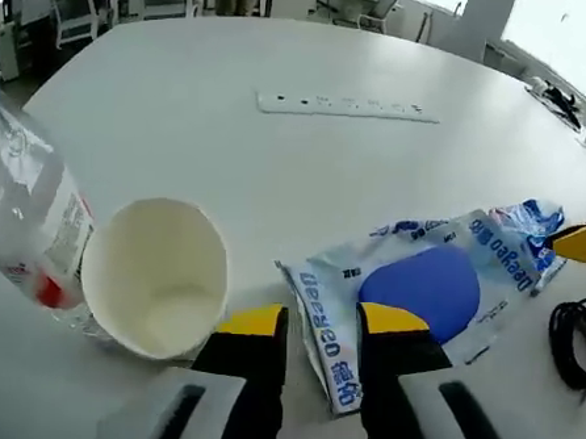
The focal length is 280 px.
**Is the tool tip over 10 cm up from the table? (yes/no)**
no

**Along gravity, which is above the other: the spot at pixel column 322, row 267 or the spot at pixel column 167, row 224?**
the spot at pixel column 167, row 224

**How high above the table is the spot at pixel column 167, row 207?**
roughly 7.7 cm

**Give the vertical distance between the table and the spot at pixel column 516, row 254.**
roughly 3.0 cm

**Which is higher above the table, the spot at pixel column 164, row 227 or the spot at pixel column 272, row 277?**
the spot at pixel column 164, row 227

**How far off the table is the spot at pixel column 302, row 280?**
roughly 1.6 cm

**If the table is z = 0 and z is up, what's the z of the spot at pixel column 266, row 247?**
roughly 0.0 cm

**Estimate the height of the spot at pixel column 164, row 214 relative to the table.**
roughly 7.3 cm

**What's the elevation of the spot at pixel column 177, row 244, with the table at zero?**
roughly 5.4 cm

